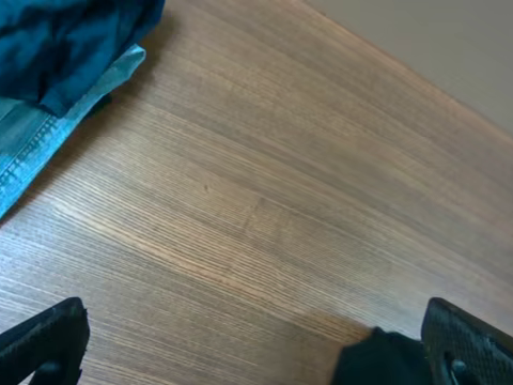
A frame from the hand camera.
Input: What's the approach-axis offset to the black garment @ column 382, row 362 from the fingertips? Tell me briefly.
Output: Around 16.4 centimeters forward.
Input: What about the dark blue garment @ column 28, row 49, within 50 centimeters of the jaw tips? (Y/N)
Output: Y
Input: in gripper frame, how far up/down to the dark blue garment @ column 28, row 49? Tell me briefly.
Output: Move the gripper 5.7 centimeters up.
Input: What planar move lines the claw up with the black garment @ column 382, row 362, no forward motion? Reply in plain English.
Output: 12.4 centimeters to the right and 22.9 centimeters down, then it's aligned.
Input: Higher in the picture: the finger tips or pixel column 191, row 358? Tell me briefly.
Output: In the picture, the finger tips appear higher than pixel column 191, row 358.
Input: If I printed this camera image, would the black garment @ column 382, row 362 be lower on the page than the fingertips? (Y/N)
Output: Y.
